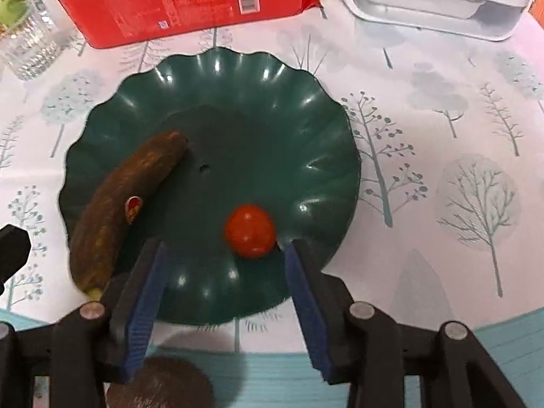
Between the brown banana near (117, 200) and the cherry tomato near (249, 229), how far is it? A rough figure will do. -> 10 centimetres
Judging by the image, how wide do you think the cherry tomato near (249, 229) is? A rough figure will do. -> 3 centimetres
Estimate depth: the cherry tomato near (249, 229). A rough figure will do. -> 21 centimetres
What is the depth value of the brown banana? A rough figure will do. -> 23 centimetres
